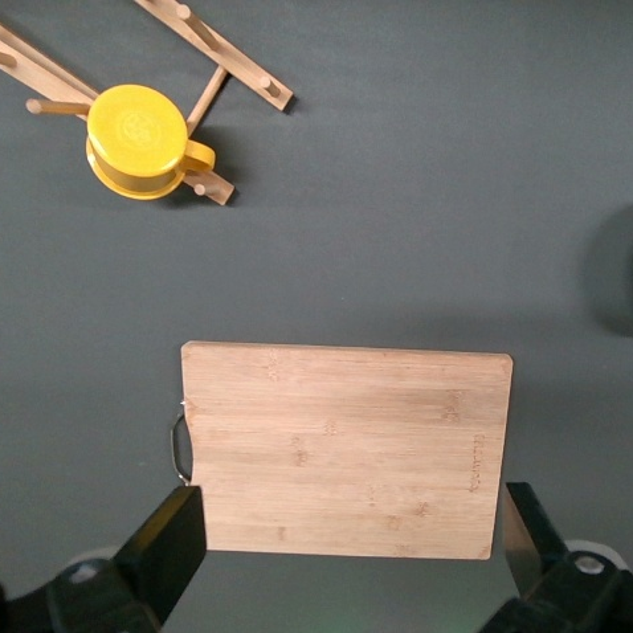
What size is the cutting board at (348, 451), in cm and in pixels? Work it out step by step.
Physical span ≈ 32.6 cm
Edge pixels: (192, 445), (501, 458)
Span in pixels = √((501 − 192)² + (458 − 445)²) = 309 px
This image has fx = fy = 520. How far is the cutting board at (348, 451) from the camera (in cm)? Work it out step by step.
Depth = focal length × physical span ÷ span in pixels = 520 × 32.6 ÷ 309 = 54.9 cm
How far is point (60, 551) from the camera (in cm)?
57.7
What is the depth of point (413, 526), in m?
0.560
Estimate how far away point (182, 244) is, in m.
0.495
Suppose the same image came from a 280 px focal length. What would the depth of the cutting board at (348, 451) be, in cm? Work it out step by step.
Depth = focal length × physical span ÷ span in pixels = 280 × 32.6 ÷ 309 = 29.5 cm
